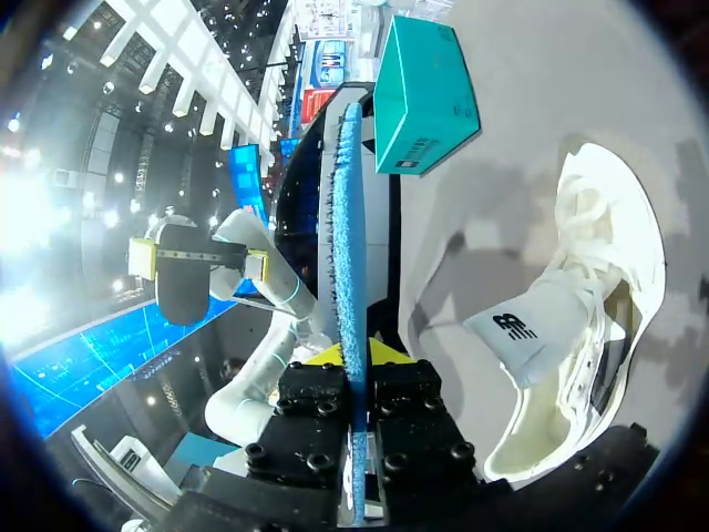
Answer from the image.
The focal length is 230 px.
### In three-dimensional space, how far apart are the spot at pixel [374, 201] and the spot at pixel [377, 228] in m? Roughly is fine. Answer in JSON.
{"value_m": 0.3}

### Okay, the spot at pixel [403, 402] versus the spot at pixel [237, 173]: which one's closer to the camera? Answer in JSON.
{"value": "spot at pixel [403, 402]"}

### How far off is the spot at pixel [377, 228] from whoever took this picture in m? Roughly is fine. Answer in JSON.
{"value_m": 2.7}

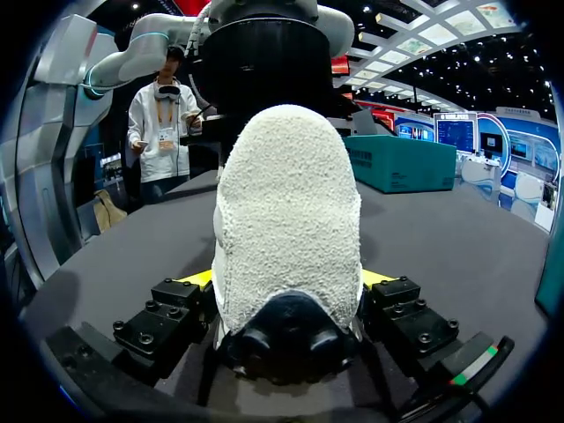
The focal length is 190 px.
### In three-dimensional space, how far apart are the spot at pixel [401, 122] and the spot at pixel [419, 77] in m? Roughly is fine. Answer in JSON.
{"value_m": 2.0}

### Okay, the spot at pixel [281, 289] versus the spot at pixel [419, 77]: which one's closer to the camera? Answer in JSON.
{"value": "spot at pixel [281, 289]"}

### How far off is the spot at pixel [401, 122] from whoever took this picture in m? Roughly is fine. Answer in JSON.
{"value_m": 5.5}

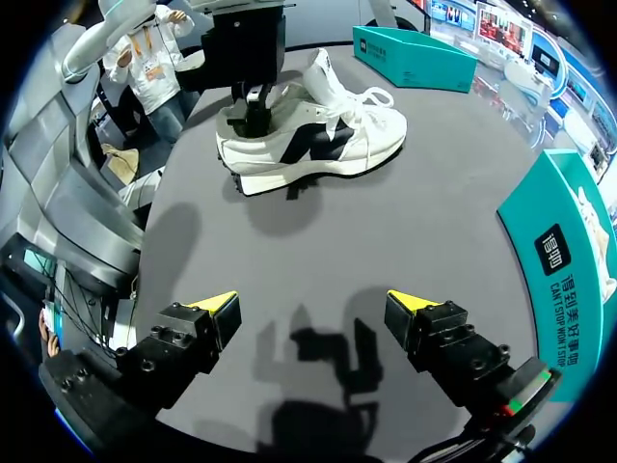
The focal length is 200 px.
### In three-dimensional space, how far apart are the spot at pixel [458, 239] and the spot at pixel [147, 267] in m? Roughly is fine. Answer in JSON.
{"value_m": 0.5}

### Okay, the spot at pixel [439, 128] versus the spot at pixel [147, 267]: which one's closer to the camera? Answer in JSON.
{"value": "spot at pixel [147, 267]"}

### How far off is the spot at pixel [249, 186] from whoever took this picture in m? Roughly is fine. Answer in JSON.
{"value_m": 0.3}

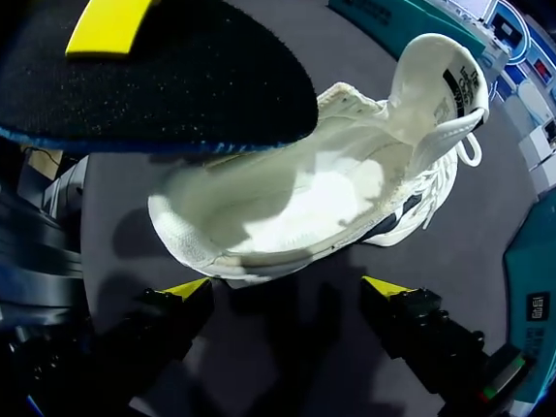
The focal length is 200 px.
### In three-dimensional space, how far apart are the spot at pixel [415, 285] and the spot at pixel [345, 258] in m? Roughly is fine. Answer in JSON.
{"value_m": 0.1}

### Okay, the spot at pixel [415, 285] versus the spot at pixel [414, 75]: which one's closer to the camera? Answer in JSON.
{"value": "spot at pixel [414, 75]"}

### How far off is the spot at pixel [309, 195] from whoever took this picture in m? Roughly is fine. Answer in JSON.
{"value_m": 0.2}

